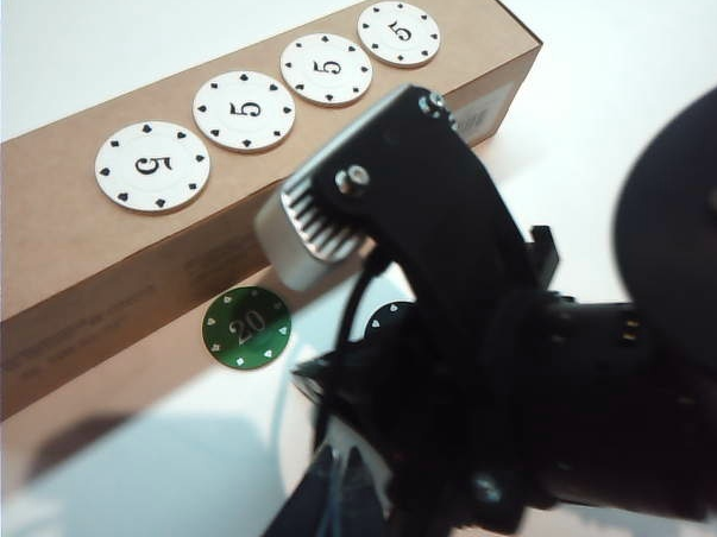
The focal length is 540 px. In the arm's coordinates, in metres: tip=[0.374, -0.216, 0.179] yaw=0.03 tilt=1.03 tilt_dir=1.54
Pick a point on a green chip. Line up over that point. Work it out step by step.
Green chip: at (246, 322)
Where the gripper would land: (322, 523)
Error right in the picture ≈ -0.042 m
Error up in the picture ≈ 0.079 m
Picture right, in the arm's axes = (cos(yaw), sin(yaw)) = (cos(0.03), sin(0.03)) = (1.000, 0.030)
Picture up, in the arm's axes = (-sin(yaw), cos(yaw)) = (-0.030, 1.000)
Move = error right × picture right + error up × picture up = -0.042 × (1.000, 0.030) + 0.079 × (-0.030, 1.000) = (-0.044, 0.078) m
Goal = tip + move = (0.374, -0.216) + (-0.044, 0.078) = (0.330, -0.138) m
Distance to move = √((-0.044)² + 0.078²) = 0.090 m
Already lined up (within 0.02 m)? 0.090 ≥ 0.02, so no
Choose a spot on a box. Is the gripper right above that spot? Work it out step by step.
Box: at (99, 272)
Where the gripper would land: (322, 523)
Error right in the picture ≈ -0.080 m
Error up in the picture ≈ 0.067 m
Picture right, in the arm's axes = (cos(yaw), sin(yaw)) = (cos(0.03), sin(0.03)) = (1.000, 0.030)
Picture up, in the arm's axes = (-sin(yaw), cos(yaw)) = (-0.030, 1.000)
Move = error right × picture right + error up × picture up = -0.080 × (1.000, 0.030) + 0.067 × (-0.030, 1.000) = (-0.082, 0.065) m
Goal = tip + move = (0.374, -0.216) + (-0.082, 0.065) = (0.292, -0.151) m
Distance to move = √((-0.082)² + 0.065²) = 0.105 m
Lined up (within 0.02 m)? 0.105 ≥ 0.02, so no
